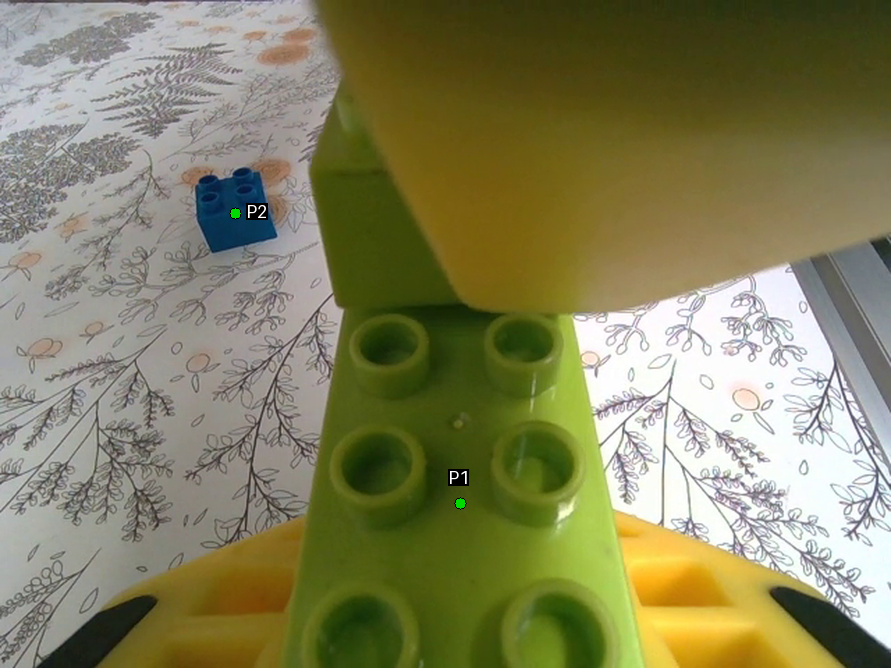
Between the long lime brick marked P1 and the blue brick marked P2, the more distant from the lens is the blue brick.
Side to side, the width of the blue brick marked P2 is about 32 millimeters.
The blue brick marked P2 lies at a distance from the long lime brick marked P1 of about 228 millimeters.
